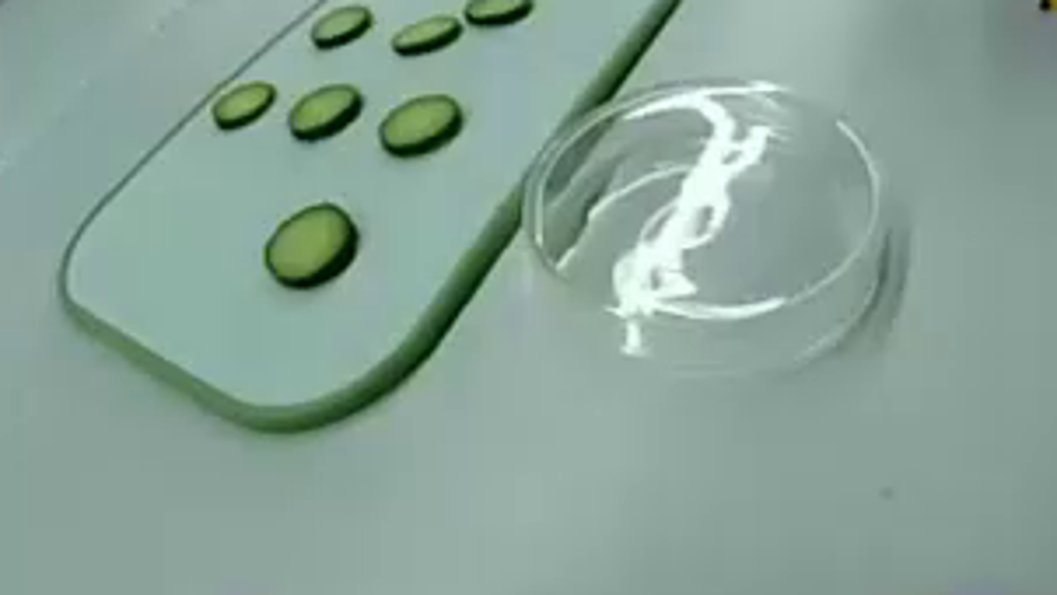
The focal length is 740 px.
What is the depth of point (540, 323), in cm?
21.1
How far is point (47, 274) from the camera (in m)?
0.274
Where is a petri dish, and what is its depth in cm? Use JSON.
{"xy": [708, 211], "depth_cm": 22.8}
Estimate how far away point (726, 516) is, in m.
0.162
